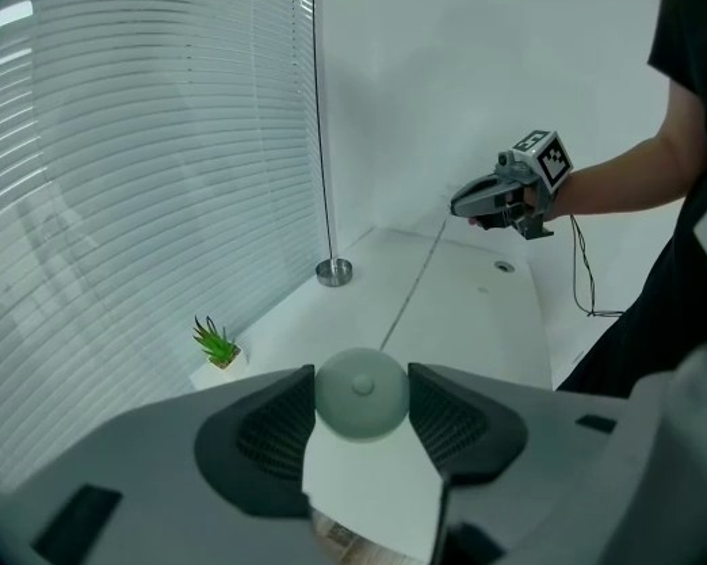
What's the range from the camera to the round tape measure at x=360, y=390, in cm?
9.9
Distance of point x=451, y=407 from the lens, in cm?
6.3
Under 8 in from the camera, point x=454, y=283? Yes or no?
no
